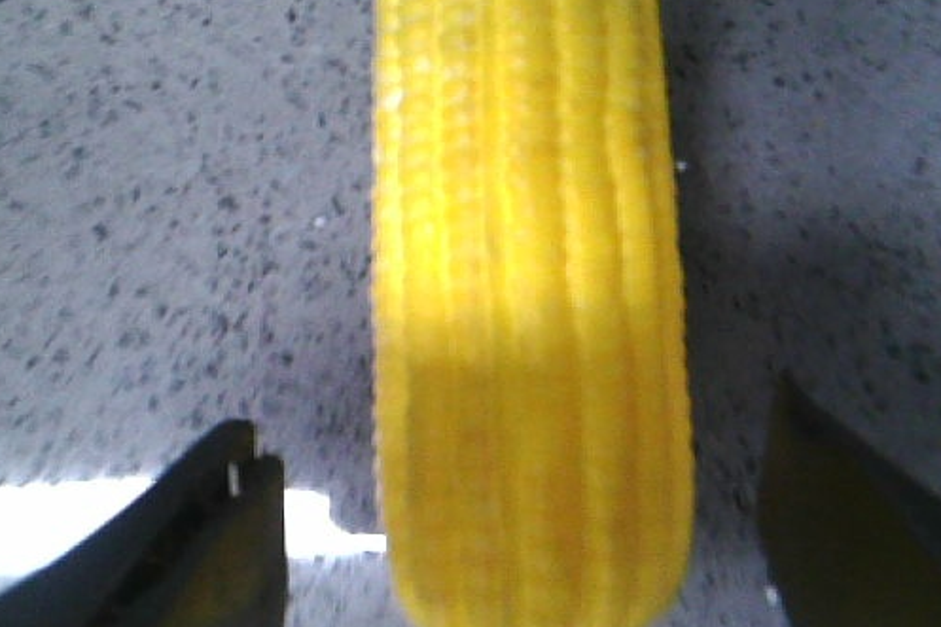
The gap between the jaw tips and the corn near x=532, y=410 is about 2.0 cm.
